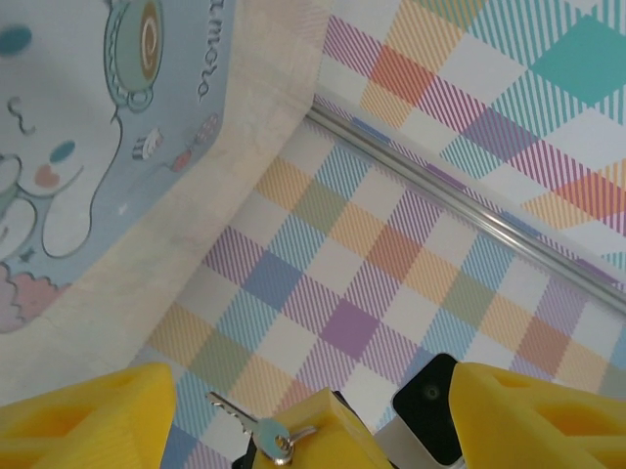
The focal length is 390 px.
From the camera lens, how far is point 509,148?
0.597m

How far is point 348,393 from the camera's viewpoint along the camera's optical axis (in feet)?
2.344

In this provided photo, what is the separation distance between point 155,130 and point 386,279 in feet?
2.202

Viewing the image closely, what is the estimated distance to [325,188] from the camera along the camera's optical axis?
78.8cm

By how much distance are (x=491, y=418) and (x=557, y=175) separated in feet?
2.098

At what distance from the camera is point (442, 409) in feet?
0.623

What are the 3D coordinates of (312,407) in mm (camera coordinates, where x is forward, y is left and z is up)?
(130, -2, -59)

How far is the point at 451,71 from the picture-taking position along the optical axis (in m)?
0.528

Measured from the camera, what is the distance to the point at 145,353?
68.8 centimetres

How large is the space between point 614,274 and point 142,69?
35.58 inches

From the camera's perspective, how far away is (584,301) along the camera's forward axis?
79.0 centimetres

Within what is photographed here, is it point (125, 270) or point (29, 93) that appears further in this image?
point (125, 270)

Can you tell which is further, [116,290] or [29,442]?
[116,290]

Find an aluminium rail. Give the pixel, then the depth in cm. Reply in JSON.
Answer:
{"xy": [470, 210], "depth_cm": 78.5}

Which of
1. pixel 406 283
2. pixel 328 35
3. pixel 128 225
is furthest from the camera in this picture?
pixel 406 283

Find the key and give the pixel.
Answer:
[258,425]

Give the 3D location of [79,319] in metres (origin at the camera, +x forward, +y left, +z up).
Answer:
(0.357, 0.214, -0.078)

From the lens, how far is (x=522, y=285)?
78.6 centimetres

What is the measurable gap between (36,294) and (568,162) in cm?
65.0
